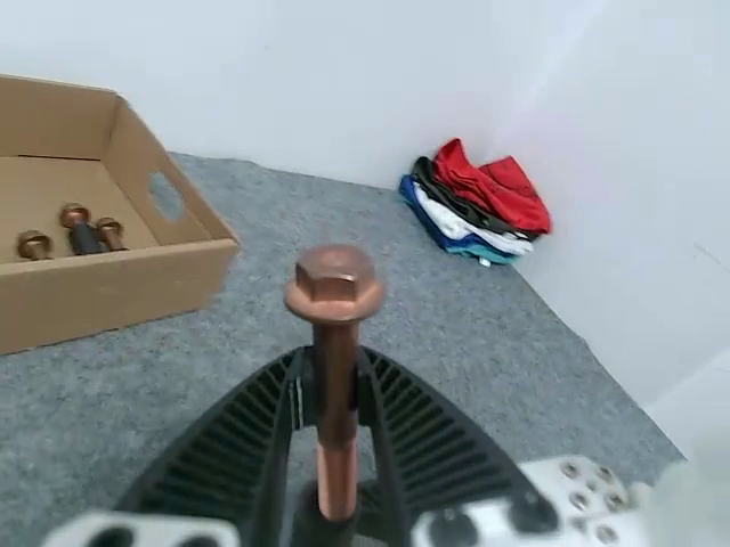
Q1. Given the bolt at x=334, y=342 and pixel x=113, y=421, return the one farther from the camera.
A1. pixel x=113, y=421

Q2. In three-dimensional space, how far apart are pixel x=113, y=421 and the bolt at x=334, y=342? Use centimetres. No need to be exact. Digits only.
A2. 23

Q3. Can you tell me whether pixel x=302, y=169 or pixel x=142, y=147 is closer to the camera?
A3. pixel x=142, y=147

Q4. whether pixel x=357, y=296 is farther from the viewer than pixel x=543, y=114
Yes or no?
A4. No.

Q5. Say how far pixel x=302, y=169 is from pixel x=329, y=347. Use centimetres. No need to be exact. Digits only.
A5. 56

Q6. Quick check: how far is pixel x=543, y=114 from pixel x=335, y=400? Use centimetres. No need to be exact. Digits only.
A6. 77

